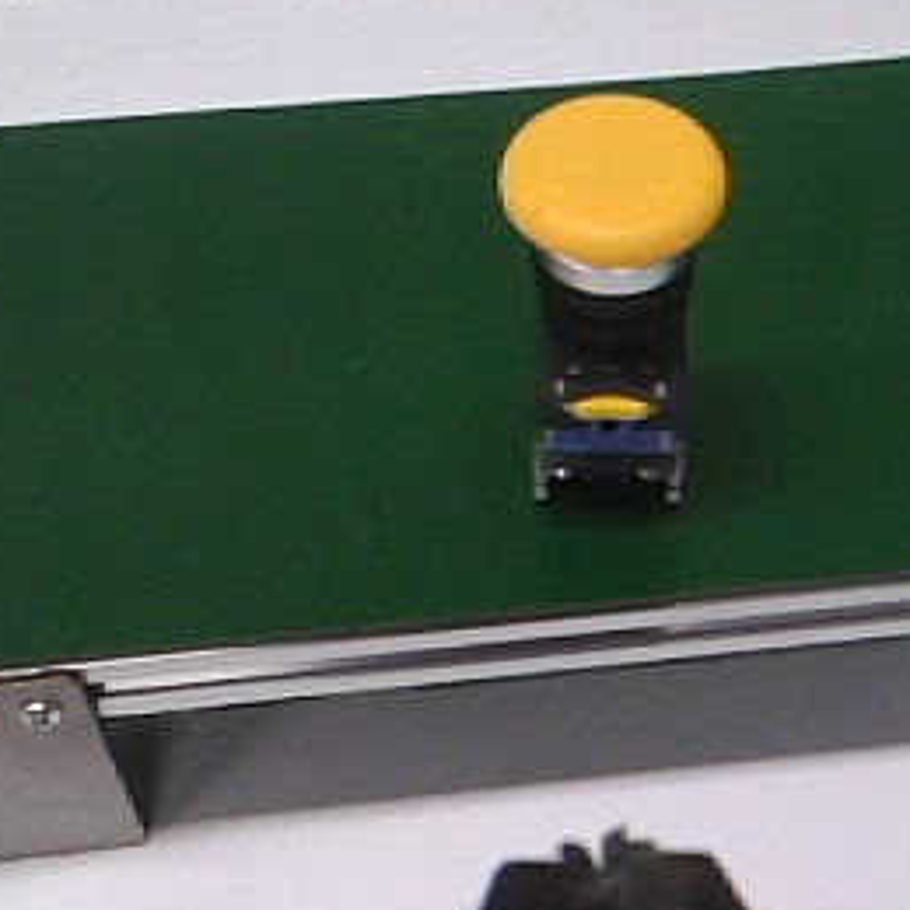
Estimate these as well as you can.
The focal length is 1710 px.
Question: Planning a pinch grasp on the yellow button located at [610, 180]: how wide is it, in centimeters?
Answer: Around 3.9 centimeters, I'd say.

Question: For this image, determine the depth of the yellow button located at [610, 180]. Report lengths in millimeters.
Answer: Around 297 millimeters.

